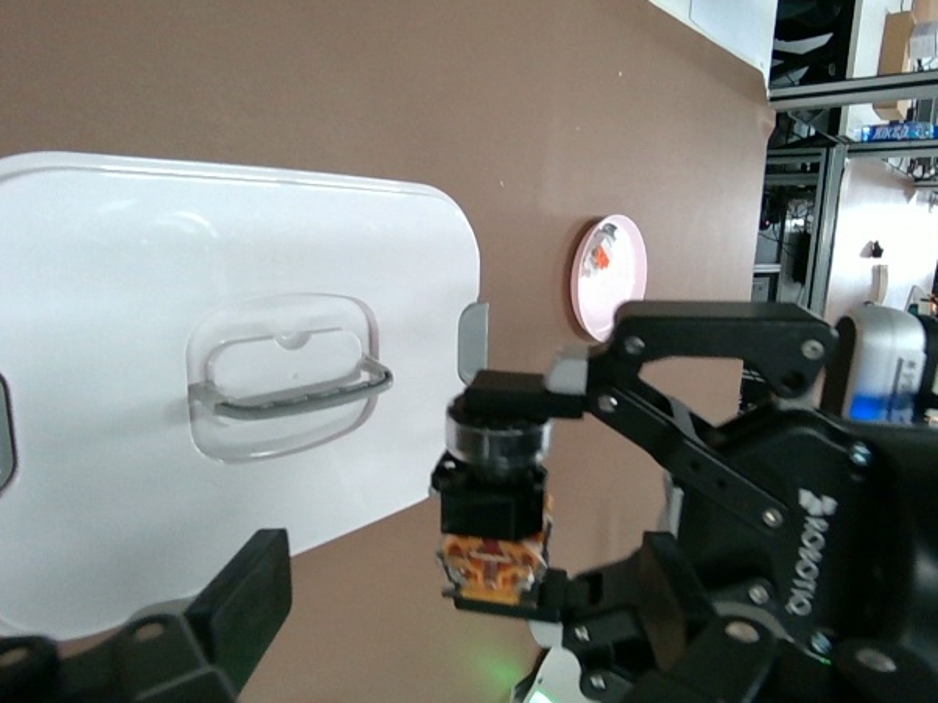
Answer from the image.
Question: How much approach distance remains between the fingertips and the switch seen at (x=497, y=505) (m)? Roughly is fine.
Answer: ~0.04 meters.

